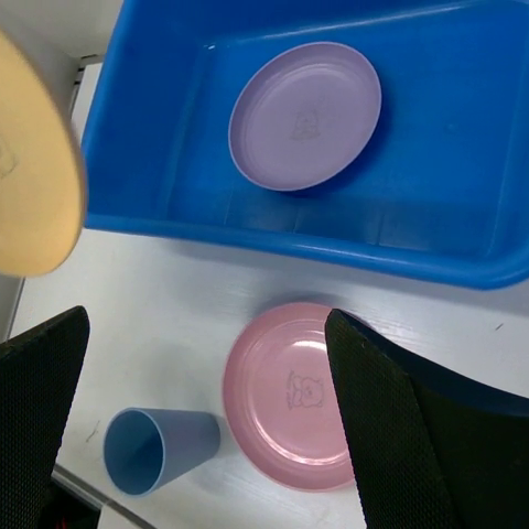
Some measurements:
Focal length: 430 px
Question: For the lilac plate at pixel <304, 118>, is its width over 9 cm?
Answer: Yes

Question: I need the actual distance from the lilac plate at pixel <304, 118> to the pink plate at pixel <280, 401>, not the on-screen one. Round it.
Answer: 35 cm

